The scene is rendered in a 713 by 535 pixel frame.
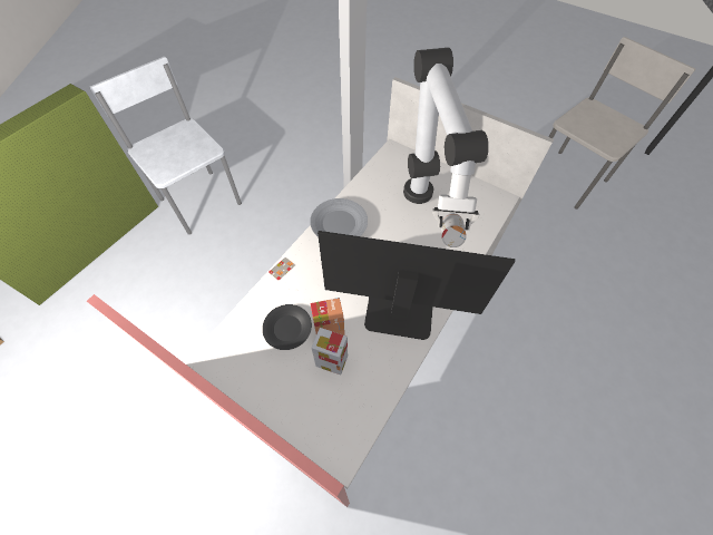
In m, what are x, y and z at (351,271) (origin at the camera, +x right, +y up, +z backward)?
(-0.015, -0.011, -1.172)

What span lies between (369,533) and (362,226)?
133.8 cm

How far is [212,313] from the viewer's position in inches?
90.33

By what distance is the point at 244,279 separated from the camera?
2416mm

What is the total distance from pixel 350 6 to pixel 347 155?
2.852 feet

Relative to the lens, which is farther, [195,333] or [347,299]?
[195,333]

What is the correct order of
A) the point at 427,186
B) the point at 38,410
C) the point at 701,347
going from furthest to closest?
the point at 701,347 → the point at 38,410 → the point at 427,186

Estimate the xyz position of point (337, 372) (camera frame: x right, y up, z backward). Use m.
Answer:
(-0.060, -0.326, -1.235)

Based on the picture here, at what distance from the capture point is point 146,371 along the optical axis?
2115 mm

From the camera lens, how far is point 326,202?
158.5 centimetres

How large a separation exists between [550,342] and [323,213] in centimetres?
150.9

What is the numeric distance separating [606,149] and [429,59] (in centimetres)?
171.3

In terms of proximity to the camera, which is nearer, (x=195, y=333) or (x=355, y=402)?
(x=355, y=402)

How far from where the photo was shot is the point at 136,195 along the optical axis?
8.229ft

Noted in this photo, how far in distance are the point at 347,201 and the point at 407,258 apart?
603mm

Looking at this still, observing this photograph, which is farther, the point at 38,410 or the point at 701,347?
the point at 701,347

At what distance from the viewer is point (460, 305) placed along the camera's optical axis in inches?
48.63

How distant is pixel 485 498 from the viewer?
1820 millimetres

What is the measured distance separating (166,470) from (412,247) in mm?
1672

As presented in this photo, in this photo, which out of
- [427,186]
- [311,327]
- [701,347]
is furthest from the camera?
[701,347]

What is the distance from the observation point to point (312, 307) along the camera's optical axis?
1180mm

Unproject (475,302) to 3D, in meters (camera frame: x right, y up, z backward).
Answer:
(0.357, -0.106, -1.202)

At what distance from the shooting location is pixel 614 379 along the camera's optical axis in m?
2.11
